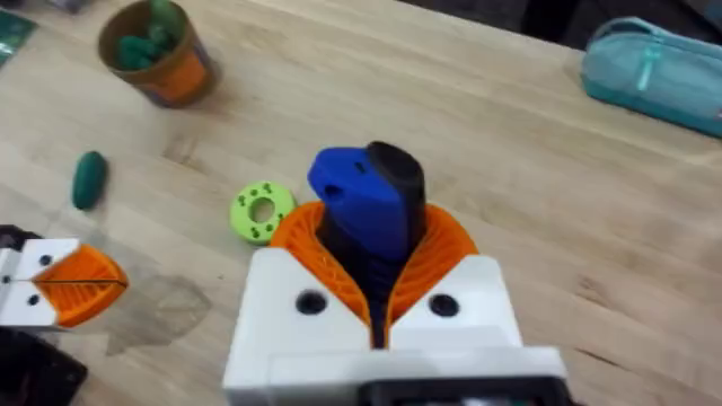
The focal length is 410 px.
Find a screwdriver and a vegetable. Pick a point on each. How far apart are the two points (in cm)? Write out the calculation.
Screwdriver: pixel (361, 197), depth ≈ 14.1 cm
Vegetable: pixel (89, 178), depth ≈ 59.7 cm
Difference in the image plane ≈ 40.0 cm
Depth difference = 59.7 - 14.1 = 45.6 cm
Distance = sqrt(difference in the image plane^2 + depth difference^2) = sqrt(40.0^2 + 45.6^2) = 60.7 cm
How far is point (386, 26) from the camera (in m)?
0.68
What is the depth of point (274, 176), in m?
0.59
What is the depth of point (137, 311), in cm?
54.2
